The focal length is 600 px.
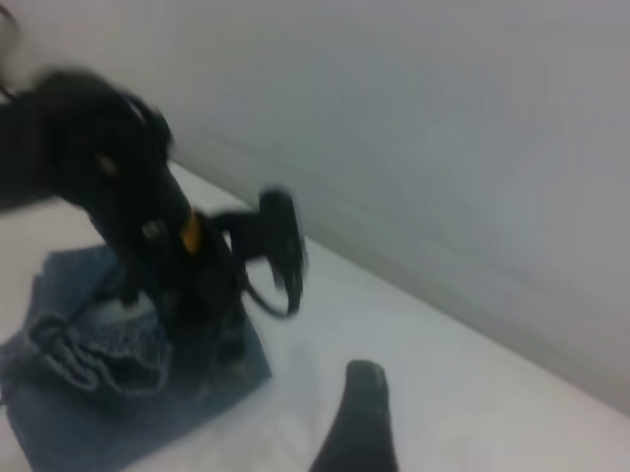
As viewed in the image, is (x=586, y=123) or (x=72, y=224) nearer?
(x=586, y=123)

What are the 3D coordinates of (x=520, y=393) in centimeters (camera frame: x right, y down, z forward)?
(24.3, 17.7, 70.2)

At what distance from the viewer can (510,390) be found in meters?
0.703

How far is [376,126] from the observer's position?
0.688 m

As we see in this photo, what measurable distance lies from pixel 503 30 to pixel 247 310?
1.432 ft

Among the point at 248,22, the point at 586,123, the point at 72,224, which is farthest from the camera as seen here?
the point at 72,224

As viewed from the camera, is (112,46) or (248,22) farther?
(112,46)

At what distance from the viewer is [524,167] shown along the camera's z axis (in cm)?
62.1

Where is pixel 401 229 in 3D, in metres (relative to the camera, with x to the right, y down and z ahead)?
(0.120, -0.016, 0.795)

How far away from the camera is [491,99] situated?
1.921 ft

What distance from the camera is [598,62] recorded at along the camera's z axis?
19.92 inches

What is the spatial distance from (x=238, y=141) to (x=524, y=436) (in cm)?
52.5

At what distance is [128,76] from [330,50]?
1.245 ft

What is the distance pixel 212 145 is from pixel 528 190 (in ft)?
1.515

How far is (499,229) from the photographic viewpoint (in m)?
0.700

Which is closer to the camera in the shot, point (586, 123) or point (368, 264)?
point (586, 123)

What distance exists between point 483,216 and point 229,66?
361mm

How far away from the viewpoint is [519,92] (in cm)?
56.5

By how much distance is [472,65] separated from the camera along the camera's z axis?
1.865 feet

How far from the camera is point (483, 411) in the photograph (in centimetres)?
68.8

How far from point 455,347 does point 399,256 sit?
0.149m

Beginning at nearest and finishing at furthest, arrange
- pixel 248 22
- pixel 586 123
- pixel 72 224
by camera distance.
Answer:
pixel 586 123 < pixel 248 22 < pixel 72 224

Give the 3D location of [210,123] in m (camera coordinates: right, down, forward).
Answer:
(-0.144, -0.170, 0.859)
